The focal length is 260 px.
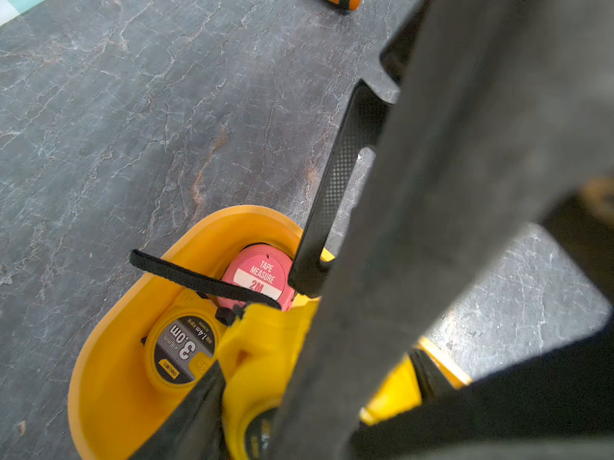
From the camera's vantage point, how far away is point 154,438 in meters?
0.064

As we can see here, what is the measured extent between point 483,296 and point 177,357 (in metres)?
0.256

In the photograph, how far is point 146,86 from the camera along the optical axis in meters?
0.282

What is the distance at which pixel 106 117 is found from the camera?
270mm

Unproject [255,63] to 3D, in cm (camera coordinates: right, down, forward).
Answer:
(-5.9, -18.0, 29.5)

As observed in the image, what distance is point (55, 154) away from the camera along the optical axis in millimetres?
258

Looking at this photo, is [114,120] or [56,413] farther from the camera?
[114,120]

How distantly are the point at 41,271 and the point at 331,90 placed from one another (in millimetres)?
316

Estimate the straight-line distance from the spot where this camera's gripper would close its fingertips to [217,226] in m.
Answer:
0.117

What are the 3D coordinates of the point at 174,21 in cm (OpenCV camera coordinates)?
(-15.8, -23.4, 30.9)

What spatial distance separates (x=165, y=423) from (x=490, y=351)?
0.252m

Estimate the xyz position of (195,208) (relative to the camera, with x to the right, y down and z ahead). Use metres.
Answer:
(-0.104, -0.020, 0.247)

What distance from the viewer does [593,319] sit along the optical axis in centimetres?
22.7

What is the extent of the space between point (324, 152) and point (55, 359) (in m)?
0.279

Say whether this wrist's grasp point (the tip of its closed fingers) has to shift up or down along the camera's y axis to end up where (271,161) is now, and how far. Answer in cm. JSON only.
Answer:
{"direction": "up", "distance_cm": 11.4}

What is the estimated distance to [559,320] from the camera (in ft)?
0.743

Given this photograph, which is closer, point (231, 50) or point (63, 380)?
point (63, 380)

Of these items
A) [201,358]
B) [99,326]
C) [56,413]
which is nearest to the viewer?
[99,326]

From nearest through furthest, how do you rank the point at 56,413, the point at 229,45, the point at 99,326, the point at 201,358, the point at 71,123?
the point at 99,326
the point at 201,358
the point at 56,413
the point at 71,123
the point at 229,45

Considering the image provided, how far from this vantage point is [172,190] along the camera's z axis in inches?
9.90

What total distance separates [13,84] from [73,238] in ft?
0.596

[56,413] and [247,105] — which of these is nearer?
[56,413]

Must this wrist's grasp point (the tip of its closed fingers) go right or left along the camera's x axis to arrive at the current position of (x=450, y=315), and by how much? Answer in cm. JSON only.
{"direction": "right", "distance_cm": 12.4}

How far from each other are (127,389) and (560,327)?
34.9 centimetres

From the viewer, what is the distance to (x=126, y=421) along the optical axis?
16.4cm

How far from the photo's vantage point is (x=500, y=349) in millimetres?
219

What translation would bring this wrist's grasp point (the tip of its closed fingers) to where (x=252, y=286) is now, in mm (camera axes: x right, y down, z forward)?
(-46, -7, 106)
